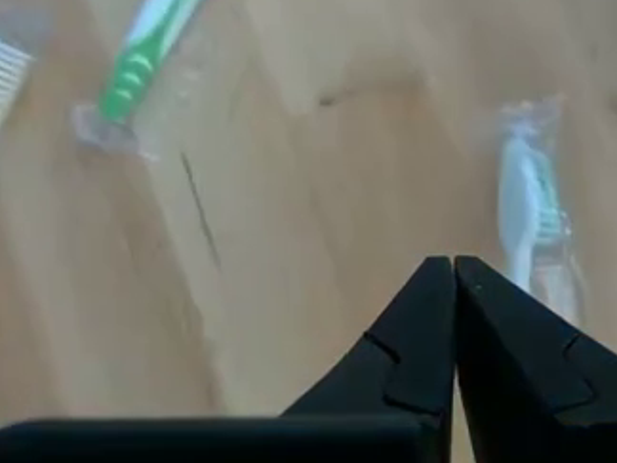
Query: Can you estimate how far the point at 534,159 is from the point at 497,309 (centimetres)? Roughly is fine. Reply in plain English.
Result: 12 centimetres
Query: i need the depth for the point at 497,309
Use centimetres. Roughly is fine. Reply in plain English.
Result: Close to 8 centimetres.
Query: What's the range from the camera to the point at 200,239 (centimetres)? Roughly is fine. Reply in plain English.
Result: Roughly 20 centimetres from the viewpoint.
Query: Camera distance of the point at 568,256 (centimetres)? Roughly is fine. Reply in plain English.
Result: Around 18 centimetres.
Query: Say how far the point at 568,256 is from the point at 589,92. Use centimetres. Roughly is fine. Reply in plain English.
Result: Roughly 5 centimetres in a straight line.
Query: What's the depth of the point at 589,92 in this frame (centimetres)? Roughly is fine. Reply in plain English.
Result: About 18 centimetres.
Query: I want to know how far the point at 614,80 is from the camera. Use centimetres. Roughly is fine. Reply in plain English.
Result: I'd say 18 centimetres.
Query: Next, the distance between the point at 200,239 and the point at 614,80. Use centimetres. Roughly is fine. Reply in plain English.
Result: Roughly 14 centimetres in a straight line.
